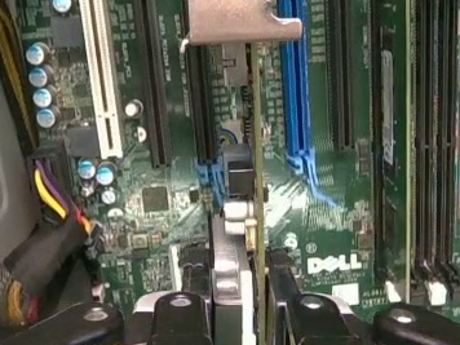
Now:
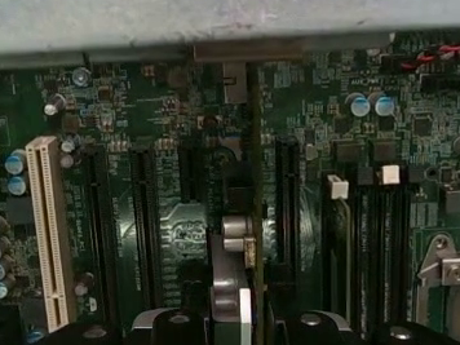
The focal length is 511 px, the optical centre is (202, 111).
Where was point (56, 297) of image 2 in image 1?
[107, 117]
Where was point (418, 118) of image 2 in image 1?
out of view
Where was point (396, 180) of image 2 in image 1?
out of view
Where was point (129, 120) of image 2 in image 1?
out of view
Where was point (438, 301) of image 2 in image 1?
out of view
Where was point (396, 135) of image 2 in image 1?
out of view
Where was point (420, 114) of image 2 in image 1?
out of view
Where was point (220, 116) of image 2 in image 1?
out of view
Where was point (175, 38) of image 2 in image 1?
moved
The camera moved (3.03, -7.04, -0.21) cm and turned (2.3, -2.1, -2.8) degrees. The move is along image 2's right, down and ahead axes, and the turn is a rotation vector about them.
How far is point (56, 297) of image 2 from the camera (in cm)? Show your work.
Match in image 1: (107, 117)
Lens distortion: small
Corrected for the turn = (107, 117) rotated by (-2.3, 2.1, 2.8) degrees = (125, 133)
Disparity in y = 133 - 297 = -164 px
Pixels from centre = 133 - 111 = 22 px
Depth = (focal length * move down - pixels from centre * move ahead) / disparity = (511 * (-7.04) - 22 * (-0.21)) / (-164) = (-3597.44 - (-4.62)) / (-164) = -3592.82 / (-164) = 21.9 cm
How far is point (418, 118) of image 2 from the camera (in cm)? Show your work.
Match in image 1: out of view, so can't triangulate
Depth by eye ≈ 21.4 cm
